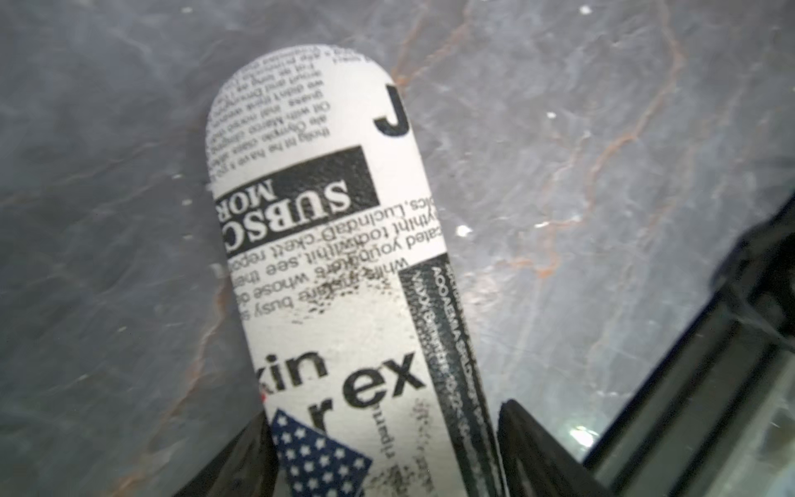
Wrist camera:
Aiming the tool tip at the eyeglass case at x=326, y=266 without moving forward requires 1.8 centimetres to the left and 5.2 centimetres up.
